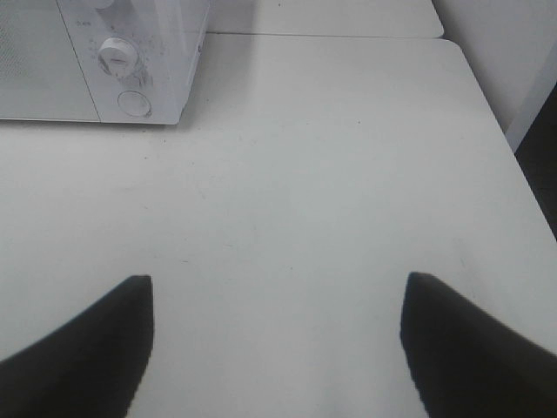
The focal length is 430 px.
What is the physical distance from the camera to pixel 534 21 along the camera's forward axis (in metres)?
0.528

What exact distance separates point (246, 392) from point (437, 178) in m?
0.303

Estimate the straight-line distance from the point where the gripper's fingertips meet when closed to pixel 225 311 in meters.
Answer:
0.268

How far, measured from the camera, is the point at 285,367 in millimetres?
342

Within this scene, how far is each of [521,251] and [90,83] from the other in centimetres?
47.5

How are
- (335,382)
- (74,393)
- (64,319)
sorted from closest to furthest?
(74,393), (335,382), (64,319)

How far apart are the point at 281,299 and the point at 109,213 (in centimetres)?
20.0

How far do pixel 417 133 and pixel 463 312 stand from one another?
0.473 metres

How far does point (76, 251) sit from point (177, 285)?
0.352 ft

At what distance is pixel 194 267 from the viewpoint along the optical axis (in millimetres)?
403

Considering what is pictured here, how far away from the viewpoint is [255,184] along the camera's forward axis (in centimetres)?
47.5

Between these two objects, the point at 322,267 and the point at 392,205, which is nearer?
the point at 322,267

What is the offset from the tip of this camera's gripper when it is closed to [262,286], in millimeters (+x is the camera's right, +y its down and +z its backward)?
(-14, 54, -270)

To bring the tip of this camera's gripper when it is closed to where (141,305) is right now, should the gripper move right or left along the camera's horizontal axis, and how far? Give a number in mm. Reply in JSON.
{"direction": "left", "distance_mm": 34}

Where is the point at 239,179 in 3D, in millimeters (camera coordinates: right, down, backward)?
(-42, -14, -479)

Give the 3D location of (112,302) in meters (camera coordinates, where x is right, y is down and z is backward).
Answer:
(-0.037, 0.025, -0.098)

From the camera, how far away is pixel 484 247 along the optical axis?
16.63 inches

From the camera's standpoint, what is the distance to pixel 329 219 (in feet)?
1.450

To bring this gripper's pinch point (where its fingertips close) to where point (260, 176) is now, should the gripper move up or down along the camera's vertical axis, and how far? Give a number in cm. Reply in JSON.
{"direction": "up", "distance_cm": 4.9}

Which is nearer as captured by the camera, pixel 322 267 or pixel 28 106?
pixel 322 267

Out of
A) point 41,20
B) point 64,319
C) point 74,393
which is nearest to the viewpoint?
point 74,393

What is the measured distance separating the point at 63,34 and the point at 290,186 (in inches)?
10.81

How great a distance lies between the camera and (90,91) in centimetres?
48.8

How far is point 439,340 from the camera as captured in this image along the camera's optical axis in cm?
9.9

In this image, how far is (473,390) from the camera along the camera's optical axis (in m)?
0.085

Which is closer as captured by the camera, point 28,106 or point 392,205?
point 392,205

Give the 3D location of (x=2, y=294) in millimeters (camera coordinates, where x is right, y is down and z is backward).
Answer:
(-242, 90, -385)
